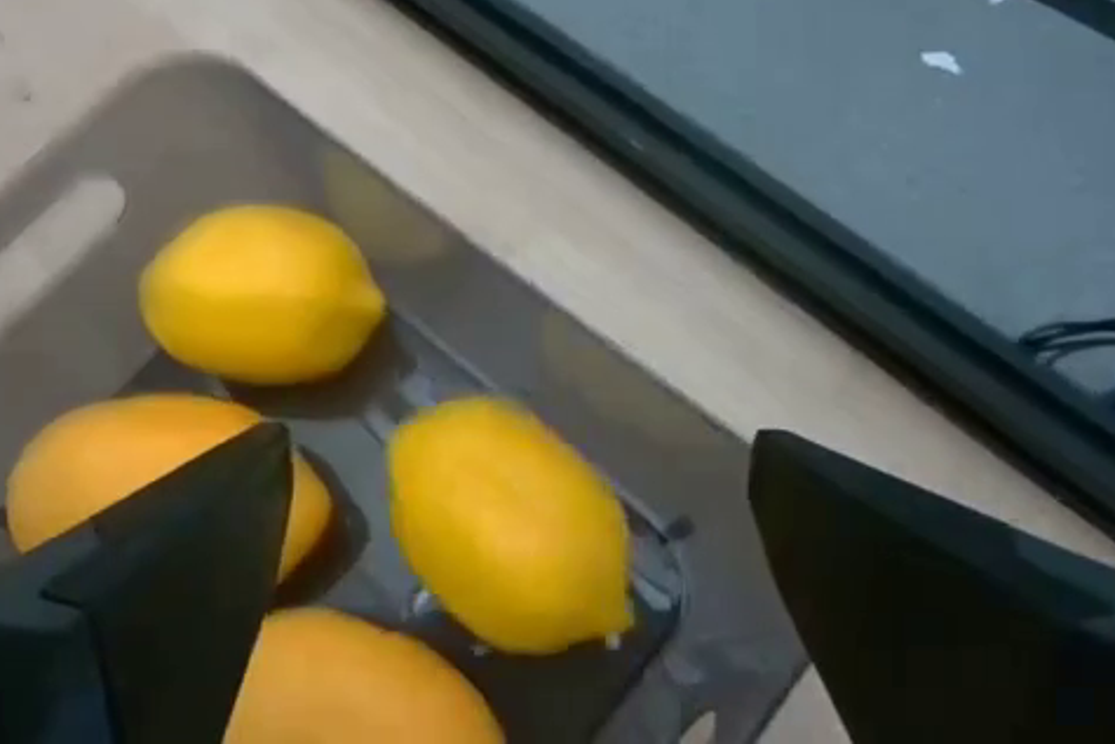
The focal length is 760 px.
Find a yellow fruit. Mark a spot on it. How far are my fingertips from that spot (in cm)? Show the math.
Where the fingertips would meet: pixel (532, 456), depth ≈ 10.9 cm
Yellow fruit: pixel (510, 522), depth ≈ 17.1 cm
Ahead = object depth - fingertip depth = 17.1 - 10.9 = 6.2 cm
Right of the fingertips ≈ 0.1 cm
Down from the fingertips ≈ 2.5 cm
Total distance = √(ahead² + right² + down²) = √(6.2² + 0.1² + 2.5²) = 6.7 cm
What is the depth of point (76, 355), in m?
0.222
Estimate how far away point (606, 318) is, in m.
0.236
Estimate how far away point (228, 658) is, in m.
0.084
